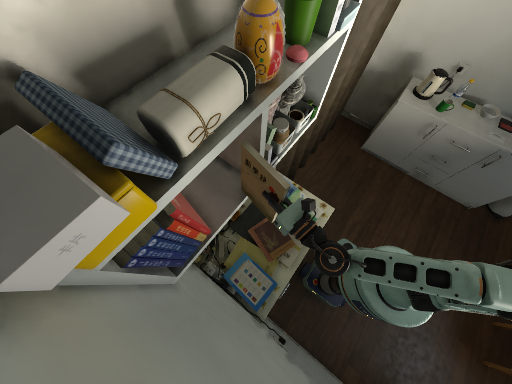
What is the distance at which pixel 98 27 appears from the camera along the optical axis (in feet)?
1.017

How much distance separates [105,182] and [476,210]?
11.301 feet

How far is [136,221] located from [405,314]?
1115 millimetres

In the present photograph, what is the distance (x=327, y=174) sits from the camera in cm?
247.5

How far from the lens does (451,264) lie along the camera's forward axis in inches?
14.72

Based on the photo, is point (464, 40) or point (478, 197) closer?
point (464, 40)

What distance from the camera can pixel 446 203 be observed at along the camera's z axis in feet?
7.684

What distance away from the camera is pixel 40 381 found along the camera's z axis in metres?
0.144

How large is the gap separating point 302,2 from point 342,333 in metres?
2.267

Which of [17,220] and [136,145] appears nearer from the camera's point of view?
[17,220]

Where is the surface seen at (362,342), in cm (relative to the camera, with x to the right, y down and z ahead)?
(94.5, 133.5, 176.7)

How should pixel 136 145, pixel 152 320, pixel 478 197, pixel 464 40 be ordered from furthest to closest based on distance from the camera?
1. pixel 478 197
2. pixel 464 40
3. pixel 152 320
4. pixel 136 145

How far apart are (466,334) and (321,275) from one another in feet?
4.741

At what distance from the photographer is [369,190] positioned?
7.855 feet

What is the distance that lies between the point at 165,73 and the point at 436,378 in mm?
2790

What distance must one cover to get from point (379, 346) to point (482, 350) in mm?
912

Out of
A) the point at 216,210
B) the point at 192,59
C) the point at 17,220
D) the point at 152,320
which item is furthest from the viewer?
the point at 216,210

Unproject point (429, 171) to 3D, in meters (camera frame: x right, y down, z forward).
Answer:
(1.971, -0.233, 2.262)

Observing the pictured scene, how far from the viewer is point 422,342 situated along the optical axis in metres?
1.775

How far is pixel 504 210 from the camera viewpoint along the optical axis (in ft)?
7.182

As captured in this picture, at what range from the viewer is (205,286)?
0.933 meters

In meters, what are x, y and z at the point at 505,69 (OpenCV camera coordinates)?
(2.075, -1.019, 1.656)

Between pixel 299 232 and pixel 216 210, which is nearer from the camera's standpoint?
pixel 299 232
